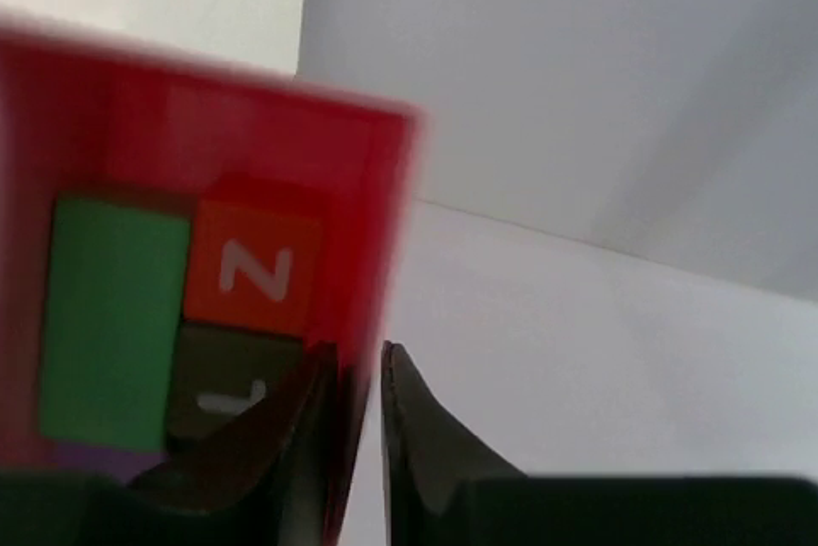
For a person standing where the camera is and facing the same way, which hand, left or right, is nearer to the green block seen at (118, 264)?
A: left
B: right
A

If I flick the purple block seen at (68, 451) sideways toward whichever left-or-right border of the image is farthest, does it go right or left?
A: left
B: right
B

